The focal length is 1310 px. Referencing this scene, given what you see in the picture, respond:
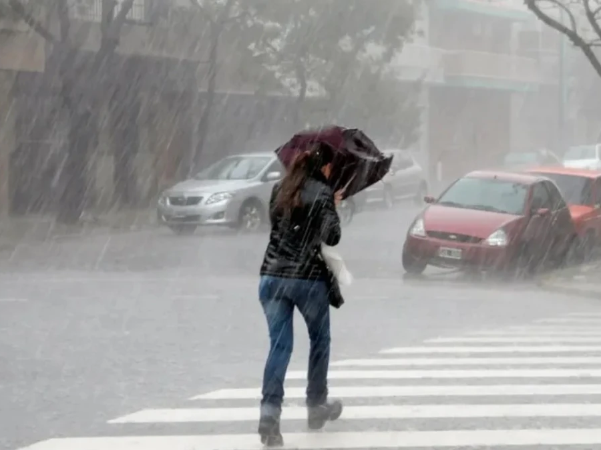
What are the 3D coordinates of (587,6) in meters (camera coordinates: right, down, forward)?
(4.71, -3.59, 21.41)

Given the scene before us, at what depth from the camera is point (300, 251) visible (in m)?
7.01

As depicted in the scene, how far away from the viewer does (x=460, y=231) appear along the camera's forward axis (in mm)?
17912

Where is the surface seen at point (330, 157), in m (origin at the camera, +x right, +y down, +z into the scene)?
(0.17, -0.37, 7.19)

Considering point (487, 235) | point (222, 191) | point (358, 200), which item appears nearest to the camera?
point (487, 235)

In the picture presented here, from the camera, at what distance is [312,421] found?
24.7ft

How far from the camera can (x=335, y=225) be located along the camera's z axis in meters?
6.94

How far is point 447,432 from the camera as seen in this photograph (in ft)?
25.0

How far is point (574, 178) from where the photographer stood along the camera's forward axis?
21.8m

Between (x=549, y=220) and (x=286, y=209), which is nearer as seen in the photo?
(x=286, y=209)

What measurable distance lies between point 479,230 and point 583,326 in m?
4.94

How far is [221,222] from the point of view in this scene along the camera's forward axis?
83.6 feet

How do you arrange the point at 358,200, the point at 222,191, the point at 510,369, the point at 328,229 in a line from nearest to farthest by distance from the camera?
the point at 328,229, the point at 510,369, the point at 222,191, the point at 358,200

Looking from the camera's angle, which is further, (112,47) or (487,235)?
(112,47)

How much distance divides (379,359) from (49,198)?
2069cm

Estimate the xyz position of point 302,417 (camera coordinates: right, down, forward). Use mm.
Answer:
(14, 1181, 8064)

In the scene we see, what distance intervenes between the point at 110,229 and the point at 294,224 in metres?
19.8

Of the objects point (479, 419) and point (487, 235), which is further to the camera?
point (487, 235)

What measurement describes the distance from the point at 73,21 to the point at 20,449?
77.4 feet

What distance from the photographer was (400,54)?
4528cm

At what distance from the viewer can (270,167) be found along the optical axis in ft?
88.5

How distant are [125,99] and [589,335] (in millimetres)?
21750

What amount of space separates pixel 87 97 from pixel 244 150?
11208mm
